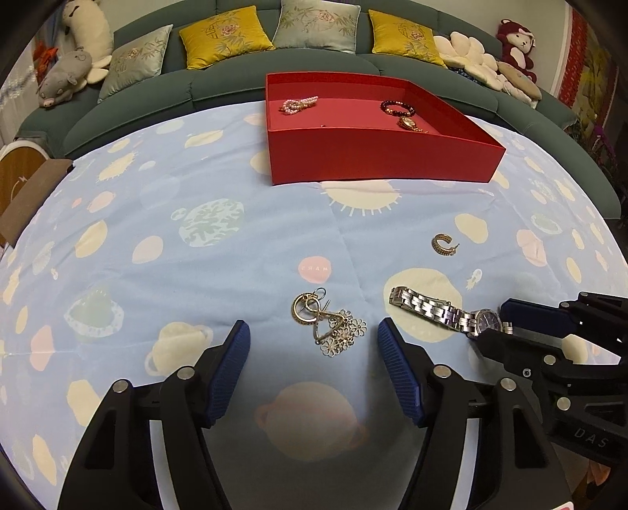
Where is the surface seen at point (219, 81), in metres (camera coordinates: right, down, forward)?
(-0.336, -0.636, 0.625)

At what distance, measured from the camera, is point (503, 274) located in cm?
14.6

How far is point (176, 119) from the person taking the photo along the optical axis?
30.0 cm

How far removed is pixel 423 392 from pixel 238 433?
85 mm

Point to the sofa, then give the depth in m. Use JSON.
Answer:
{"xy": [314, 61], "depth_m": 0.671}

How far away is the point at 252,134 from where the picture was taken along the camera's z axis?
24.6 cm

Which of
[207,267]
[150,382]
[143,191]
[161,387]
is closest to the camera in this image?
[161,387]

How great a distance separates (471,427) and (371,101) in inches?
17.01

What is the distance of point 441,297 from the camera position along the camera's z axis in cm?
13.5

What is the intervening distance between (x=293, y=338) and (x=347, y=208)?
0.101 metres

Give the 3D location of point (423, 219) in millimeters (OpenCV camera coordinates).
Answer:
(83, -34, 173)

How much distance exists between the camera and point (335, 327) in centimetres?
12.4

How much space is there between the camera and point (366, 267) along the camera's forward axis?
0.146 m

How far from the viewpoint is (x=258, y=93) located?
2.212 feet

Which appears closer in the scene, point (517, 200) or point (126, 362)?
point (126, 362)

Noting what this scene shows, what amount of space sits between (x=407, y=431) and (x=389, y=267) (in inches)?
3.82

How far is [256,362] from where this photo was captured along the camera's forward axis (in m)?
0.112

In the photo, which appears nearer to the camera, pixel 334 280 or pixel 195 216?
pixel 334 280
